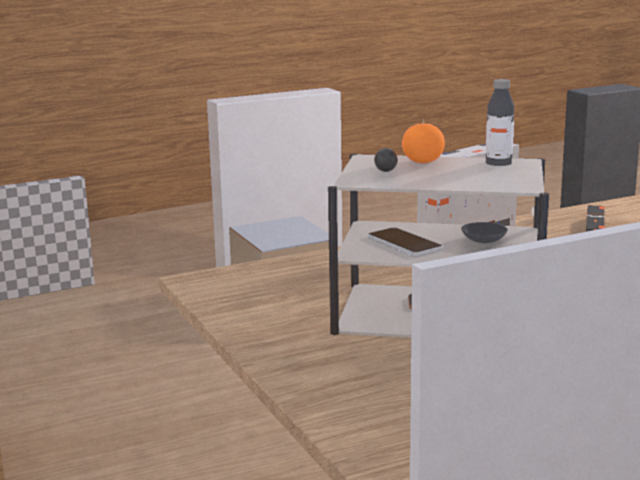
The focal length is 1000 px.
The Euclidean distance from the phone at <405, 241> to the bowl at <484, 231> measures 17 cm.
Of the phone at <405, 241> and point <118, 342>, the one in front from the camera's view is the phone at <405, 241>.
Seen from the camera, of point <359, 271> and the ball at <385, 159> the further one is point <359, 271>.
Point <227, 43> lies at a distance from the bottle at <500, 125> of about 365 cm.
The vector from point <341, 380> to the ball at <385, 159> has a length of 43 cm.
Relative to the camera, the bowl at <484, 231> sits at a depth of 195 cm.
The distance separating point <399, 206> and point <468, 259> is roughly 426 cm.
